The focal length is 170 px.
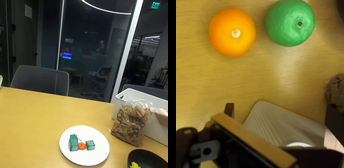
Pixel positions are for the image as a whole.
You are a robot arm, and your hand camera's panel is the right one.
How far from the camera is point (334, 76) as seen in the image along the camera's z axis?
16.26 inches

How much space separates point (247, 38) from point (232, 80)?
4.28 inches

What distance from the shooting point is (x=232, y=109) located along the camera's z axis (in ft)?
0.466

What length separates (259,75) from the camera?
14.22 inches

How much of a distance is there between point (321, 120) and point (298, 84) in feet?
0.428

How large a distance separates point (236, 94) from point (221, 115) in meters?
0.243

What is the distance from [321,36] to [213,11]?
0.222 m

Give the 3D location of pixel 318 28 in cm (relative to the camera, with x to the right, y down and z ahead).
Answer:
(11.8, -11.4, 35.7)

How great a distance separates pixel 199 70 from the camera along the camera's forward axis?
1.062 ft

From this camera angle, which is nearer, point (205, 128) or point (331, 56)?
point (205, 128)

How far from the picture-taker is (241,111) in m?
0.382

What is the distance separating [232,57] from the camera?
332mm

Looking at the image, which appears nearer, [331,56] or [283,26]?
[283,26]

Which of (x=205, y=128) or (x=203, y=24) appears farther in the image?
(x=203, y=24)

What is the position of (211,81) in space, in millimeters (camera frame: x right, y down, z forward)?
(-98, -4, 339)

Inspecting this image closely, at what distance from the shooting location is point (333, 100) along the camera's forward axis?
0.412 meters

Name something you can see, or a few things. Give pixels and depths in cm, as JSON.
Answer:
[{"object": "toy green apple", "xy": [284, 23], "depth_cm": 26.4}, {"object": "toy orange", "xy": [232, 32], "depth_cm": 25.9}, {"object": "ribbed bin", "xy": [278, 126], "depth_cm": 29.1}]

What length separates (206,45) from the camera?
1.018ft
